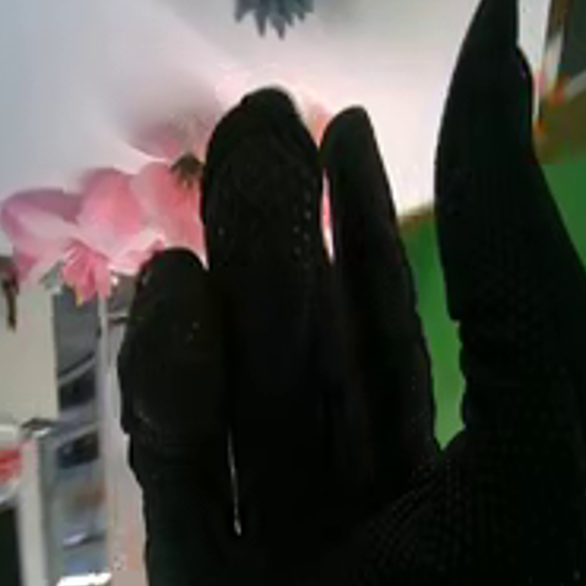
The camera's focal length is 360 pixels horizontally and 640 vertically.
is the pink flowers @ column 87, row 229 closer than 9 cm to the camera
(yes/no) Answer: No
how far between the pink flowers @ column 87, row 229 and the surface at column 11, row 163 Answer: ~3.5 cm
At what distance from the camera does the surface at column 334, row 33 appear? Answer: ~15.4 cm
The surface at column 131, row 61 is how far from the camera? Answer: ~14.4 cm
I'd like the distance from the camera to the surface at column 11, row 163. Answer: ~17.2 cm
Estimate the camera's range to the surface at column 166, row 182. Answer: ~17.2 cm
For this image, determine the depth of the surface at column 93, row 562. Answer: ~360.7 cm
